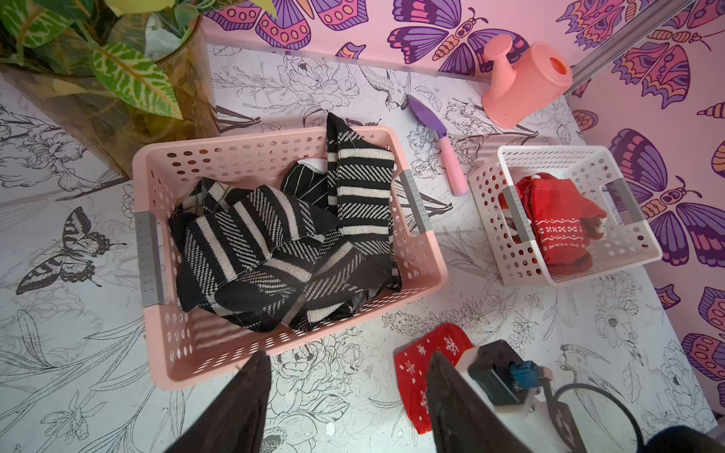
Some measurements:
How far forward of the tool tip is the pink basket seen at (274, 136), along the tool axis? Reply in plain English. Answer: Roughly 239 mm ahead of the tips.
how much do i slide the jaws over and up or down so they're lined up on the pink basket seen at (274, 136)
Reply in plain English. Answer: Go 86 mm to the left and 39 mm up.
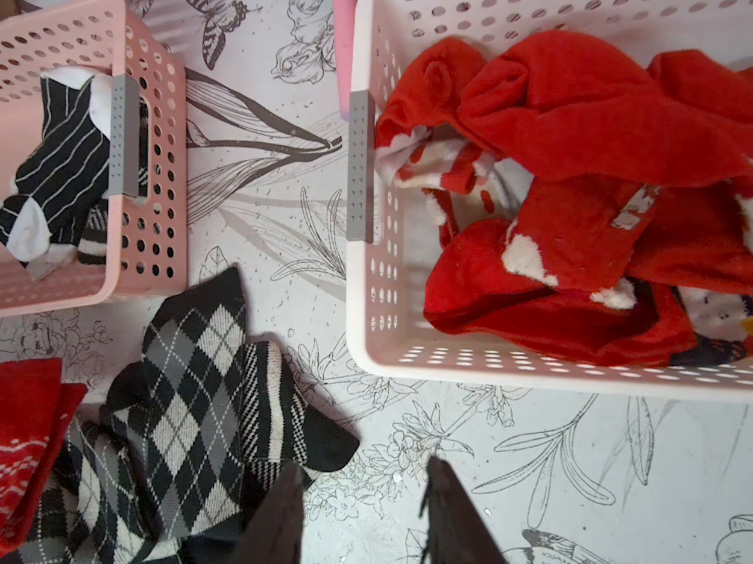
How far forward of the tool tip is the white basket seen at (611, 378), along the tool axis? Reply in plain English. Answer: Roughly 76 mm ahead of the tips.
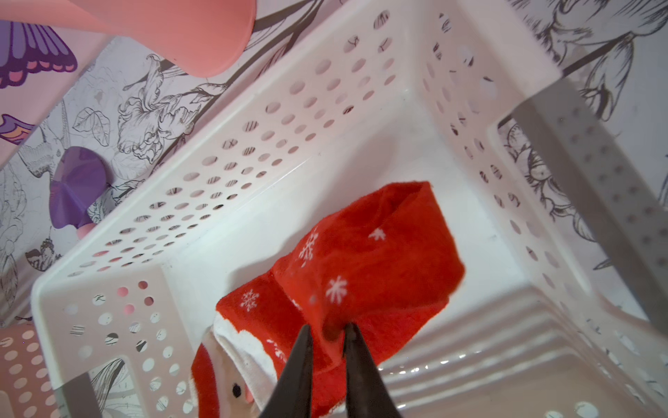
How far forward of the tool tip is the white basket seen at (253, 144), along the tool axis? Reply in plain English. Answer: Roughly 74 mm ahead of the tips.
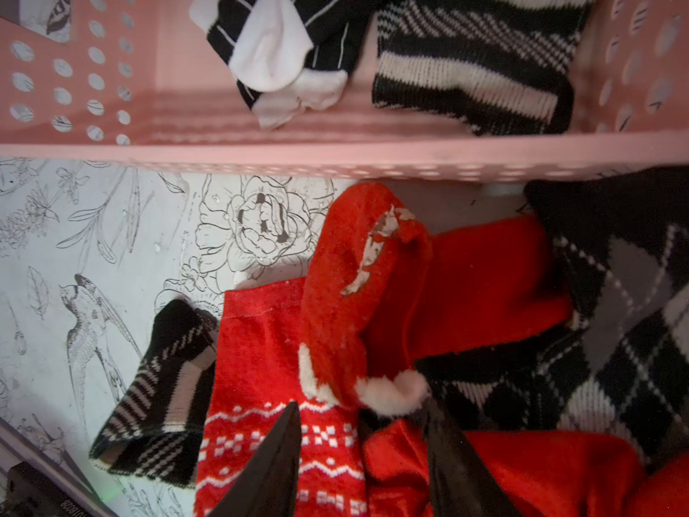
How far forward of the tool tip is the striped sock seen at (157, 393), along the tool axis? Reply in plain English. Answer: Roughly 48 mm ahead of the tips.
